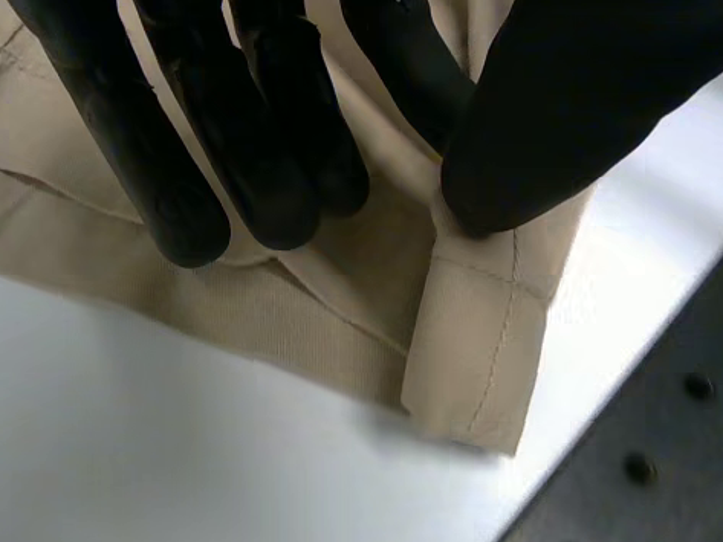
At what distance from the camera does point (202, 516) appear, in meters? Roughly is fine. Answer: about 0.20 m
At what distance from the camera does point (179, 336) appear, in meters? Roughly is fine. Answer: about 0.22 m
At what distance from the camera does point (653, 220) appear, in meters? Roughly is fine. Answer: about 0.24 m
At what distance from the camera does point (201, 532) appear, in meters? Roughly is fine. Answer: about 0.20 m
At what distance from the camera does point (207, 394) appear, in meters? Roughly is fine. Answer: about 0.22 m
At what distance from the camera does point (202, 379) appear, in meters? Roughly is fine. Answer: about 0.22 m
